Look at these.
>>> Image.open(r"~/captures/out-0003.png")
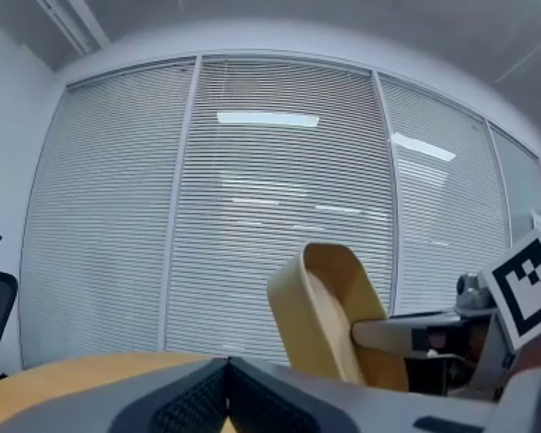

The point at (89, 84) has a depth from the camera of 0.982 metres.
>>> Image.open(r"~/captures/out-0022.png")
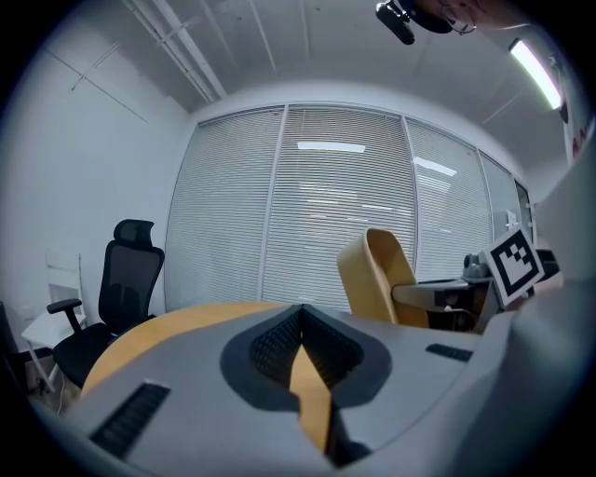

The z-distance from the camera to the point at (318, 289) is 0.832 metres.
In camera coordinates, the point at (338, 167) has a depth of 0.854 metres.
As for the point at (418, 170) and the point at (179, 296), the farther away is the point at (179, 296).
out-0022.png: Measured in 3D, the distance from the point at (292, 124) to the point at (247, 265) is 1.102 metres.
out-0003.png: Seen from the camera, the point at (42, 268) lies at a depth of 0.684 metres.
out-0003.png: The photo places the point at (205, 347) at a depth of 0.715 metres.
